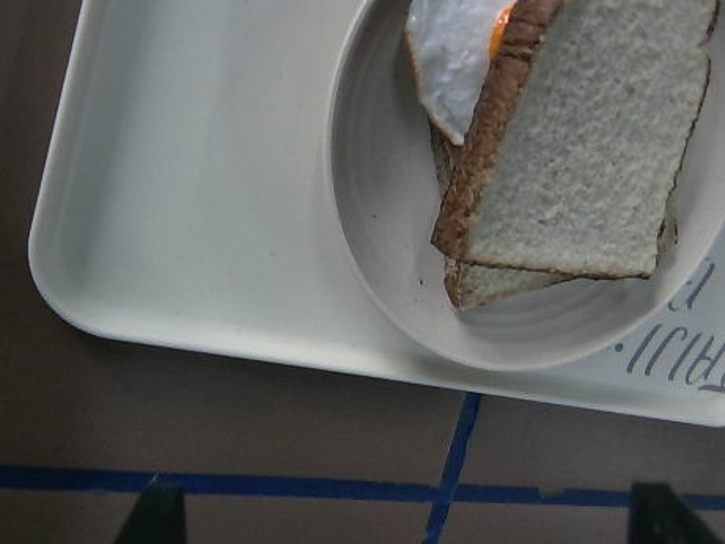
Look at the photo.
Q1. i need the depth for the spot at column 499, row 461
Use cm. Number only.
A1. 38

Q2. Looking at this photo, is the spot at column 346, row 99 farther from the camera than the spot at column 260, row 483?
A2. no

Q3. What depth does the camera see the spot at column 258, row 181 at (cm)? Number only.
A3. 29

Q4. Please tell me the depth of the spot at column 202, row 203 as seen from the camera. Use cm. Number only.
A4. 28

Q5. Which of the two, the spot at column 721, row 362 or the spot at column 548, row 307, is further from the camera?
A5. spot at column 721, row 362

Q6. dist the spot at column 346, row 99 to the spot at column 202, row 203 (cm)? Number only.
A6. 7

